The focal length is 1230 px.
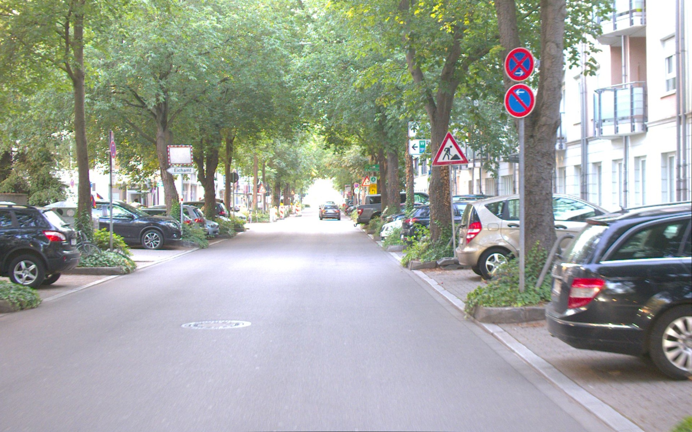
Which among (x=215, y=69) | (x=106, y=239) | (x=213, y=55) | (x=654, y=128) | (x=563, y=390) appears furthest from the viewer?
(x=215, y=69)

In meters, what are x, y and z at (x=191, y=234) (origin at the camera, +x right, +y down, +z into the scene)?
(-5.46, 0.83, 44.38)

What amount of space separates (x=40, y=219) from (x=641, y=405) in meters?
16.6

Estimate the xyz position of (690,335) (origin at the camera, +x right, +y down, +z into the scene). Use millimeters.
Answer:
(2814, 997, 10013)

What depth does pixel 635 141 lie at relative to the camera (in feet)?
116

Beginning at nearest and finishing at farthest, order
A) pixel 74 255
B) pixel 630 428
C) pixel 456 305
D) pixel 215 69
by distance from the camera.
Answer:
pixel 630 428 → pixel 456 305 → pixel 74 255 → pixel 215 69

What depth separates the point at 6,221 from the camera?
23091 mm

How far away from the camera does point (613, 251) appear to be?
10315 millimetres

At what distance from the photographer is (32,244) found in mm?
23511

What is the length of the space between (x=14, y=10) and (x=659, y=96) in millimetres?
17755

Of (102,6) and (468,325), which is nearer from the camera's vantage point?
(468,325)

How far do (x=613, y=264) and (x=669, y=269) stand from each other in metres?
0.44

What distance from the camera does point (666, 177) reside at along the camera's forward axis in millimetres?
32261

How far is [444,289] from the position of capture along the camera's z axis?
809 inches

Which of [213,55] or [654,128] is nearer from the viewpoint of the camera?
[654,128]

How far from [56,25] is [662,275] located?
17315mm

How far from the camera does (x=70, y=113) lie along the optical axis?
4319 cm

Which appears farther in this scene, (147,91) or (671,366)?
(147,91)

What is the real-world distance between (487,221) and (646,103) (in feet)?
38.8

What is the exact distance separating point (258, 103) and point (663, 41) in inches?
1004

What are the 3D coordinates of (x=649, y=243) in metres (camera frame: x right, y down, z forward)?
(2.51, 0.26, 10.14)

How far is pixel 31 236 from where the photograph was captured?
23.3 m

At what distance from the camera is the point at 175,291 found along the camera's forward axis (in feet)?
66.5
